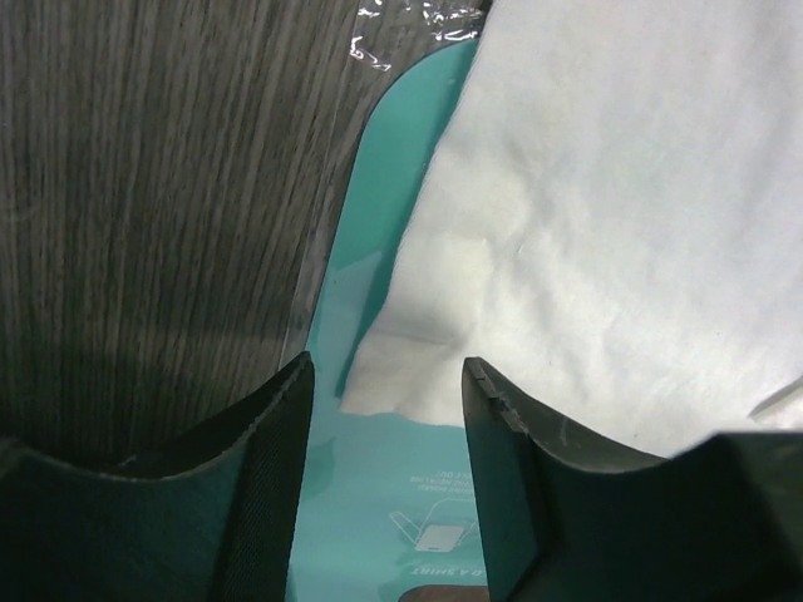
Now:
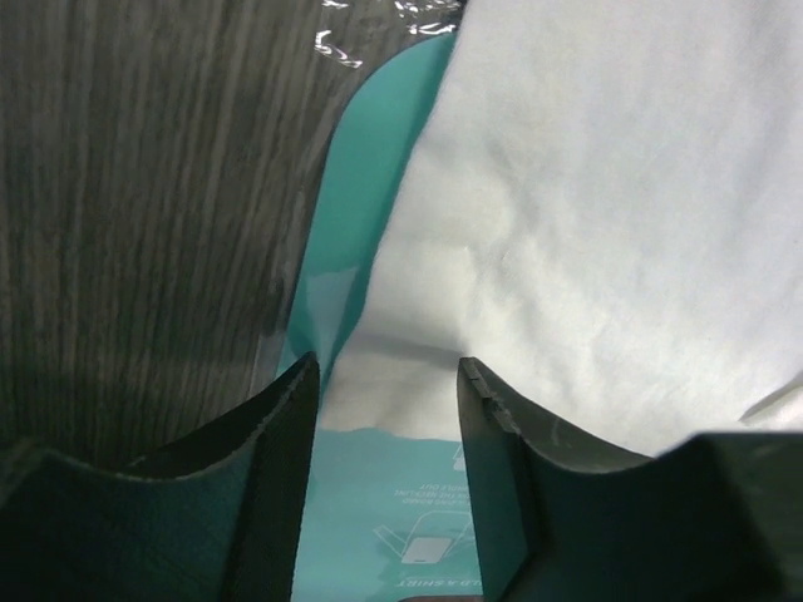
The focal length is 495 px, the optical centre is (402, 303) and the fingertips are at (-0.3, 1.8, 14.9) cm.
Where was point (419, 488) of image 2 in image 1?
[434, 475]
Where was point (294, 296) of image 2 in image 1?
[322, 283]
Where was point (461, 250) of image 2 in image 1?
[479, 242]
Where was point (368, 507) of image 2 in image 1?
[384, 492]
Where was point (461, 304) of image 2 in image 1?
[478, 294]
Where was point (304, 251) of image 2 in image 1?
[332, 241]
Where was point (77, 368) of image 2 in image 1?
[119, 348]
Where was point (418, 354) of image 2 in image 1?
[437, 342]
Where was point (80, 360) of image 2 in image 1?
[123, 341]
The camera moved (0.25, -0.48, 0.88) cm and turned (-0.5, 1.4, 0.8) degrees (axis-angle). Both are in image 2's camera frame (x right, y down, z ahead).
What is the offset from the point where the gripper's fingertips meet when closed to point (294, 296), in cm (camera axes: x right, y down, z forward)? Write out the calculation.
Match in image 1: (322, 283)
Lens distortion: small
Corrected for the turn = (322, 283) rotated by (0.5, -1.4, -0.8) degrees = (309, 280)
Disparity in y = 280 - 296 = -16 px
Pixels from centre = 280 - 303 = -23 px
Depth = (focal length · move down - pixels from centre · move ahead) / disparity = (495 · (-0.48) - (-23) · 0.88) / (-16) = (-237.6 - (-20.24)) / (-16) = -217.36 / (-16) = 13.6 cm
Right of the camera = (x - centre x) · depth / focal length = (294 - 402) · 13.6 / 495 = -3.0 cm
Down from the camera = (y - centre y) · depth / focal length = (296 - 303) · 13.6 / 495 = -0.2 cm
Offset = (right, down, depth) - fingertips = (-3.0, -0.2, 13.6) - (-0.3, 1.8, 14.9) = (-2.7, -2.0, -1.3) cm
Between the fingers? no
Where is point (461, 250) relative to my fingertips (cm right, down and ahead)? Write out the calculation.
Match in image 1: (479, 242)
Lens distortion: small
Corrected for the turn = (479, 242) rotated by (0.5, -1.4, -0.8) degrees = (466, 237)
Disparity in y = 237 - 250 = -13 px
Pixels from centre = 237 - 303 = -66 px
Depth = (focal length · move down - pixels from centre · move ahead) / disparity = (495 · (-0.48) - (-66) · 0.88) / (-13) = (-237.6 - (-58.08)) / (-13) = -179.52 / (-13) = 13.8 cm
Right of the camera = (x - centre x) · depth / focal length = (461 - 402) · 13.8 / 495 = 1.6 cm
Down from the camera = (y - centre y) · depth / focal length = (250 - 303) · 13.8 / 495 = -1.5 cm
Offset = (right, down, depth) - fingertips = (1.6, -1.5, 13.8) - (-0.3, 1.8, 14.9) = (1.9, -3.3, -1.1) cm
Between the fingers? no
